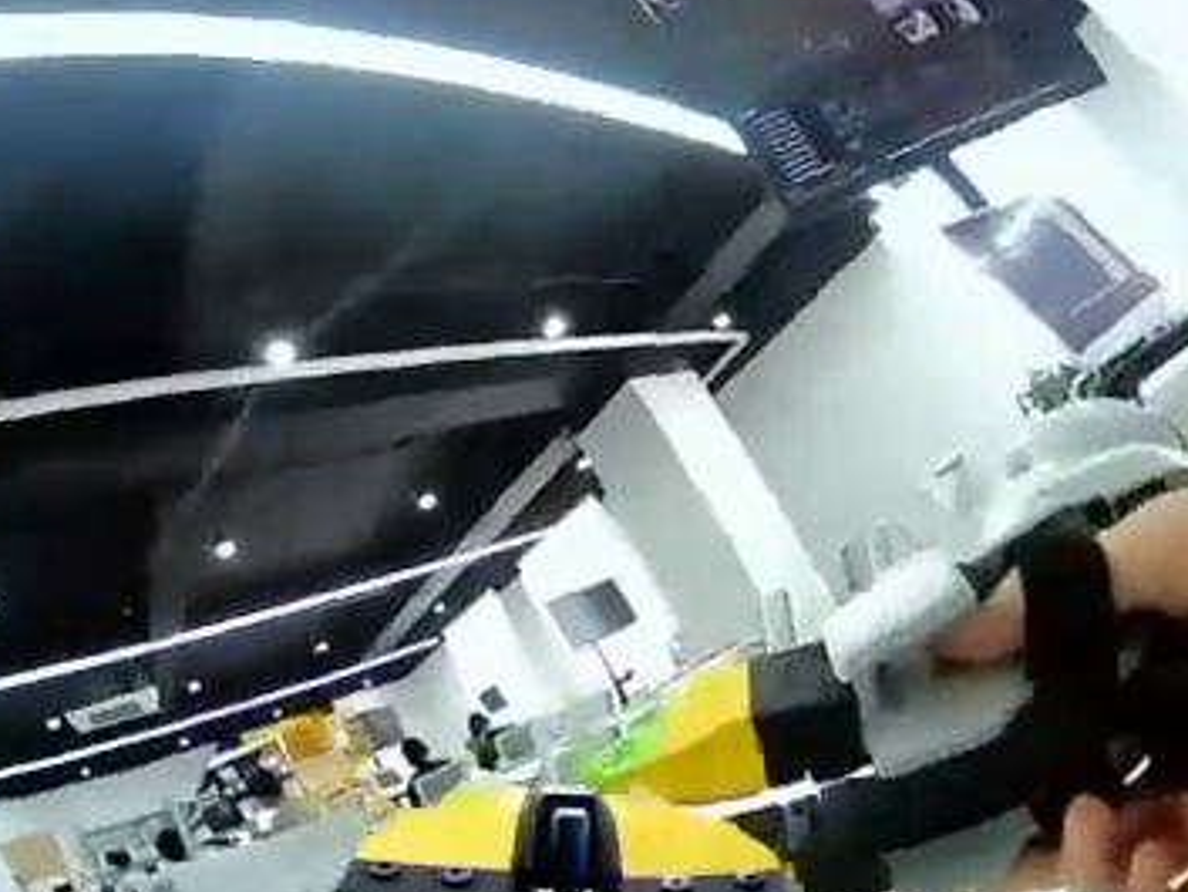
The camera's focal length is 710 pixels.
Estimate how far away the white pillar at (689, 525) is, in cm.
476.4
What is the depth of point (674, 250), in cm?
402.1
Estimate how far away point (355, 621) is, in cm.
619.8
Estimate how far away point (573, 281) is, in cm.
380.3
